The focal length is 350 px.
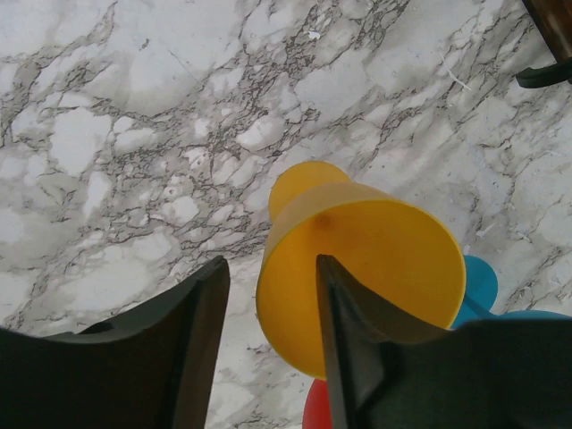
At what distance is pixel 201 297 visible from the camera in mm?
101

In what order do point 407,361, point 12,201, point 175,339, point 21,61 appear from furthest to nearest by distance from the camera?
point 12,201 > point 21,61 > point 175,339 > point 407,361

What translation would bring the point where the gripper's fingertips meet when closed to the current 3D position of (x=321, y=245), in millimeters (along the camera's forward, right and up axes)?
(82, 28, 1)

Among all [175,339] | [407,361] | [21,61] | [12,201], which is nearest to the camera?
[407,361]

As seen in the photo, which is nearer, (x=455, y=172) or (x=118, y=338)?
(x=118, y=338)

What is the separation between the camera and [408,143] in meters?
0.290

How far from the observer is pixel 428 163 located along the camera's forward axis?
29.5cm

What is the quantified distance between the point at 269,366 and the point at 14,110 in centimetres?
30.6

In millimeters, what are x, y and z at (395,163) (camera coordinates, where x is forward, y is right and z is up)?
(294, 89, 47)

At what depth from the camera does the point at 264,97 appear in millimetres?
275

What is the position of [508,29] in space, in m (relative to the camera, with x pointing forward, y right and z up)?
(0.271, 0.171, 0.149)

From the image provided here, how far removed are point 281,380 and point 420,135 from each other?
0.261 metres

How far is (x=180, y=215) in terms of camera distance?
11.63 inches

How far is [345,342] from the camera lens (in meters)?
0.083

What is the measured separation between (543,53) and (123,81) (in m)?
0.331

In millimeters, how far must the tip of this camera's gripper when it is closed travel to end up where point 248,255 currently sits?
162

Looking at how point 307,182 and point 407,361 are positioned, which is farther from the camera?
point 307,182

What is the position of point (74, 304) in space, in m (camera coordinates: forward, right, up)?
(0.311, -0.193, -0.076)

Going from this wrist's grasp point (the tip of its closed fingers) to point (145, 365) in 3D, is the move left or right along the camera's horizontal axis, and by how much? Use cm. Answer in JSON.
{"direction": "left", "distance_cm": 1.9}

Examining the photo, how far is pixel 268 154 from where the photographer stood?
0.286 m

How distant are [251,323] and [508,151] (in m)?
0.272

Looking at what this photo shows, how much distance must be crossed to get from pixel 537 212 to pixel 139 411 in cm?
35.5

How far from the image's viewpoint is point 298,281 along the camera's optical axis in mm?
186

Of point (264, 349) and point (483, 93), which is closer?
point (483, 93)

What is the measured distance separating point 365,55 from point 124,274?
0.272 meters

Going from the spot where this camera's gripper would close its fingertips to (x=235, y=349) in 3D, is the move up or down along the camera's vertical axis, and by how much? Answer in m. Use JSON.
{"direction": "down", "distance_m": 0.106}

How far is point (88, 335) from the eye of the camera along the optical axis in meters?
0.068
